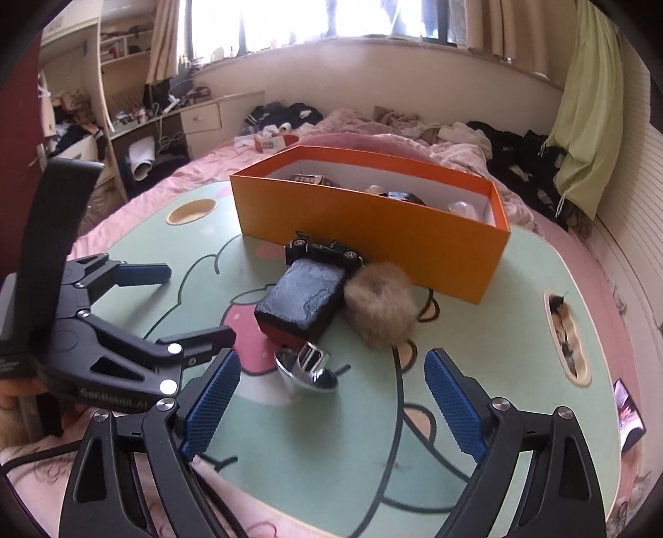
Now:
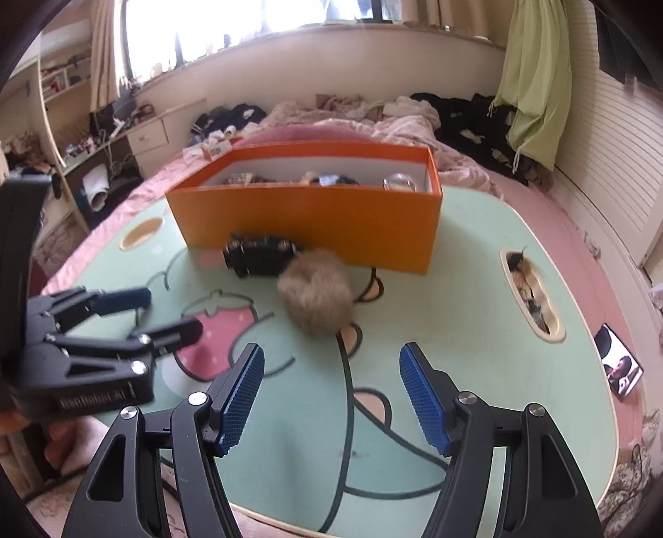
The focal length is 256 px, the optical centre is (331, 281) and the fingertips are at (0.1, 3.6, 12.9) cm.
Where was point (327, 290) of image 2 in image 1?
[396, 304]
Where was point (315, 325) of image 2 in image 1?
[378, 337]
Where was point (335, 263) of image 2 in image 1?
[404, 279]
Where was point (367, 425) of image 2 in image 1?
[412, 439]
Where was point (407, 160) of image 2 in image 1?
[471, 189]
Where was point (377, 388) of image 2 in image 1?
[425, 405]
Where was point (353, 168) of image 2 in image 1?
[418, 188]
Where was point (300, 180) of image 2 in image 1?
[367, 190]
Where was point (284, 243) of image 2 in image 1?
[351, 251]
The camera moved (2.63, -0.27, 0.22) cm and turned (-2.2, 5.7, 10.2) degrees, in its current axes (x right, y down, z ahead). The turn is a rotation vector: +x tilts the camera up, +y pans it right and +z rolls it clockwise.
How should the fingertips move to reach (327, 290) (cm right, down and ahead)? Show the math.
Match in image 1: (396, 304)
Lens distortion: small
Without the rotation = (396, 304) rotated by (2.2, -5.7, -10.2) degrees = (372, 284)
Shift in x = 372 − 327 = 45 px
Pixels from centre = 372 − 331 = 41 px
Depth = (focal length × move right − pixels from centre × move ahead) / shift = (256 × 2.63 − 41 × 0.22) / 45 = (673.28 − 9.02) / 45 = 664.26 / 45 = 14.8 cm
Right of the camera = (x − centre x) × depth / focal length = (327 − 331) × 14.8 / 256 = -0.2 cm
Down from the camera = (y − centre y) × depth / focal length = (290 − 281) × 14.8 / 256 = 0.5 cm
From the fingertips = (right, down, depth) − fingertips = (-0.2, 0.5, 14.8) − (0.1, 3.6, 12.9) = (-0.3, -3.1, 1.9) cm
Is that point where the fingertips would close? no
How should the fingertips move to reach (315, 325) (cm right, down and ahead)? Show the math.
Match in image 1: (378, 337)
Lens distortion: small
Without the rotation = (378, 337) rotated by (2.2, -5.7, -10.2) degrees = (360, 319)
Shift in x = 360 − 315 = 45 px
Pixels from centre = 360 − 331 = 29 px
Depth = (focal length × move right − pixels from centre × move ahead) / shift = (256 × 2.63 − 29 × 0.22) / 45 = (673.28 − 6.38) / 45 = 666.9 / 45 = 14.8 cm
Right of the camera = (x − centre x) × depth / focal length = (315 − 331) × 14.8 / 256 = -0.9 cm
Down from the camera = (y − centre y) × depth / focal length = (325 − 281) × 14.8 / 256 = 2.5 cm
From the fingertips = (right, down, depth) − fingertips = (-0.9, 2.5, 14.8) − (0.1, 3.6, 12.9) = (-1.0, -1.1, 1.9) cm
Is that point where the fingertips would close? no
